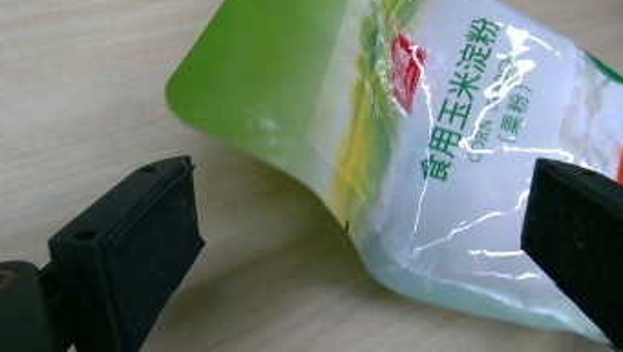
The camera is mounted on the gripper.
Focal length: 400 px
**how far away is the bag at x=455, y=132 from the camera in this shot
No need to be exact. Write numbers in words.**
six inches

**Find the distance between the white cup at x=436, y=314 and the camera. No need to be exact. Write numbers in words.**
white cup not visible

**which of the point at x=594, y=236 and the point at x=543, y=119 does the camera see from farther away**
the point at x=543, y=119

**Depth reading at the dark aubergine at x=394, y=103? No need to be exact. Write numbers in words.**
not in this picture

